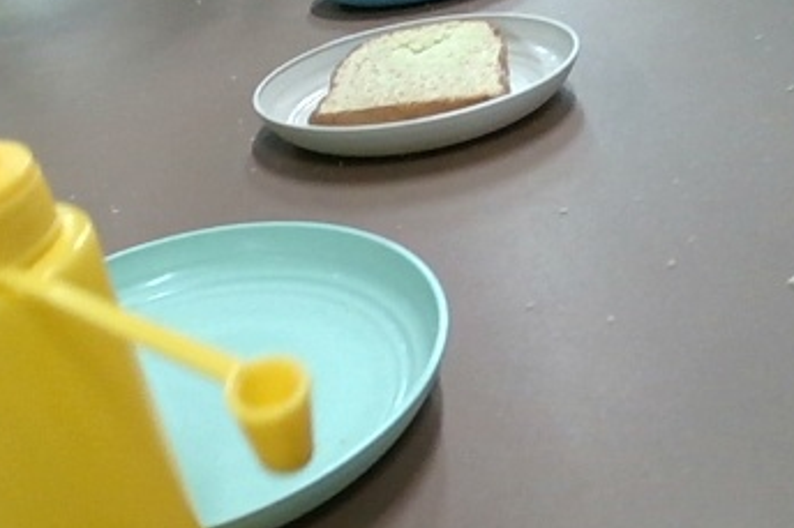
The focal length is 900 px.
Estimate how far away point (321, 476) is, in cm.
25.1
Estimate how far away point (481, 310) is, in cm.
35.9
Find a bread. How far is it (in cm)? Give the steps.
Location: (412, 72)
Opposite edges: (332, 88), (506, 53)
Size in pixels = √((506 − 332)² + (88 − 53)²) = 177 px
Real size ≈ 10.7 cm
Distance = focal length × real size / size in pixels = 900 × 10.7 / 177 = 54.4 cm
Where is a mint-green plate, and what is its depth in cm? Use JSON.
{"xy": [328, 296], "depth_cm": 37.1}
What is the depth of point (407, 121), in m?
0.467
